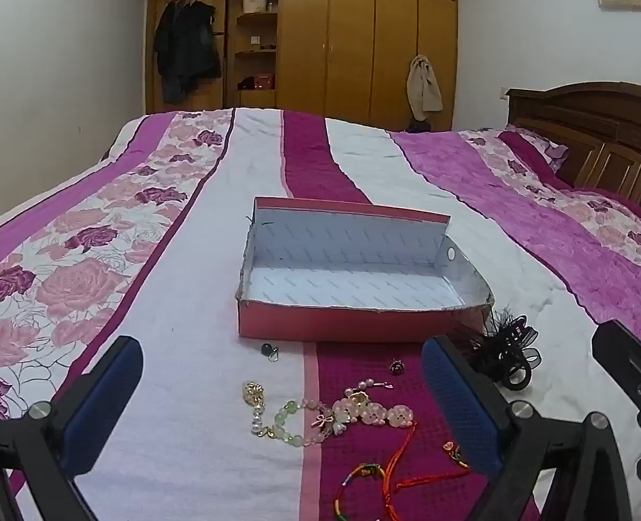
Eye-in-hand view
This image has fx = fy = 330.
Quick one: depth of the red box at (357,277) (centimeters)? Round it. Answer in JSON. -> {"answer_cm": 42}
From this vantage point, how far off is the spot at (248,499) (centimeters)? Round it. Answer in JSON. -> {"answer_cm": 16}
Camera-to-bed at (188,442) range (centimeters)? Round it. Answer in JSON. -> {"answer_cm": 19}
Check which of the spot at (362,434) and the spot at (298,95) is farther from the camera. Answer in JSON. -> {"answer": "spot at (298,95)"}
